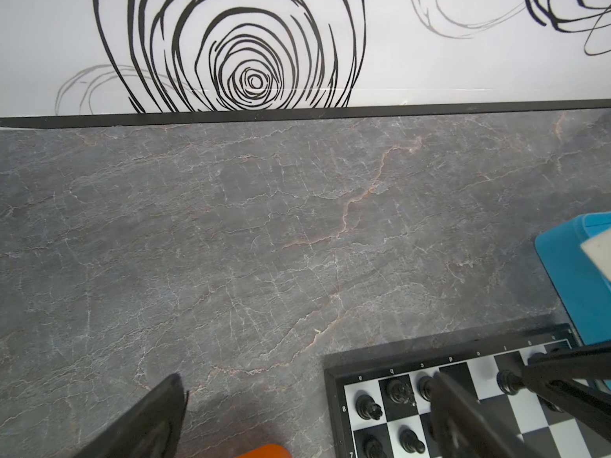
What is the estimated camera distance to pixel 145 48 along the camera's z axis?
315 millimetres

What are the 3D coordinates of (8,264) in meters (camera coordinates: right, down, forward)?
(-0.284, 0.032, 0.255)

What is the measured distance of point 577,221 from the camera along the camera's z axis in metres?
0.296

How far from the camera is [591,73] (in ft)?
1.514

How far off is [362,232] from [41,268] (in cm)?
33.1

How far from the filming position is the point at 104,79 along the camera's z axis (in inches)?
13.01

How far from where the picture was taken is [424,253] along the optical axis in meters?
0.316

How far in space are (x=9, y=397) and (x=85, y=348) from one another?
0.058 metres

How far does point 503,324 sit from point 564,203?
0.220m

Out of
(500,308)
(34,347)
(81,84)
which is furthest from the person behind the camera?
(81,84)

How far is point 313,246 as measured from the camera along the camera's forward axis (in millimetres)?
302

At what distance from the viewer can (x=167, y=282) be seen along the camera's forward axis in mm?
267

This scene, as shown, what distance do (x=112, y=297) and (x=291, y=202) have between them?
204 mm

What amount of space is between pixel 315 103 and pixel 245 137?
0.134 meters

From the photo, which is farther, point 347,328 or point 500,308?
point 500,308

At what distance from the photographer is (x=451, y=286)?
0.997 ft

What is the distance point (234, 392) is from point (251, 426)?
3.0 centimetres

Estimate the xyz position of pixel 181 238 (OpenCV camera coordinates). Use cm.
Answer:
(-13.3, 1.0, 28.6)

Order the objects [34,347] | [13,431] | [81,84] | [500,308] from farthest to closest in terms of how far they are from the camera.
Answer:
[81,84] > [500,308] > [34,347] > [13,431]

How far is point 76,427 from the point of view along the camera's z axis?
0.213 metres

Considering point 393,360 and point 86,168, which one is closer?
point 393,360

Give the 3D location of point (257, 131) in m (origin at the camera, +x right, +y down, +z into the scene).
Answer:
(-0.064, -0.121, 0.356)

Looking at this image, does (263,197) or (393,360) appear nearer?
(393,360)
